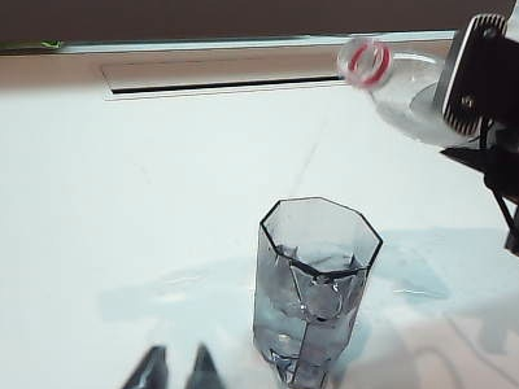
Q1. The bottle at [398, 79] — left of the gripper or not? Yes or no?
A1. No

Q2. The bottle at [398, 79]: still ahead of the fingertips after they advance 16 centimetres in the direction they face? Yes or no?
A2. Yes

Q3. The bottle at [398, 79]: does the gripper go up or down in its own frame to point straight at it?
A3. Down

